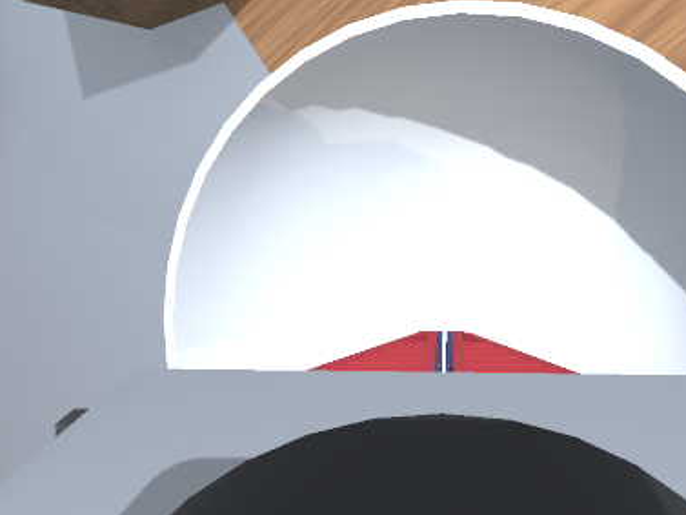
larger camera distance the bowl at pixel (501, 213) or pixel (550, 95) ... The bowl at pixel (501, 213)
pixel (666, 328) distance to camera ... 7 inches
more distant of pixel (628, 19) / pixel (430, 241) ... Pixel (430, 241)
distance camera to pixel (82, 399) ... 12 inches
